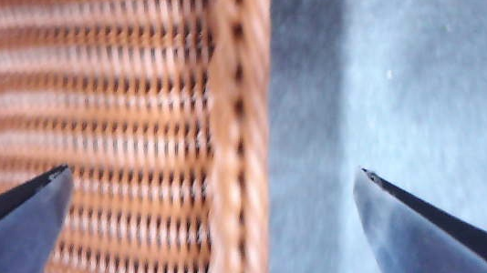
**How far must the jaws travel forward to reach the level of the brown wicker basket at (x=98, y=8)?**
Roughly 7.0 centimetres ahead of the tips.

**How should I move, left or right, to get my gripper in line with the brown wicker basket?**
Left, I think.

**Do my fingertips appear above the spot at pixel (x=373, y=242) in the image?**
Yes.

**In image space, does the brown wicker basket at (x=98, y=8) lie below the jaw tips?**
No.

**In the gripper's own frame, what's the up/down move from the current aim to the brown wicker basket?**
Moving 4.3 centimetres up aligns it.

